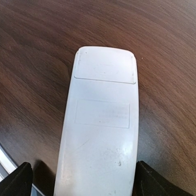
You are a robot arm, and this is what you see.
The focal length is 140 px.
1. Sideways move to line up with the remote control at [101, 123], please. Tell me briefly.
It's 0.5 inches to the right.
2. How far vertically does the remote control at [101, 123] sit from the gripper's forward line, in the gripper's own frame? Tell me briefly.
A correction of 1.4 inches up.
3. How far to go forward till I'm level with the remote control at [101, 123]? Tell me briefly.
Looks like 0.6 inches.
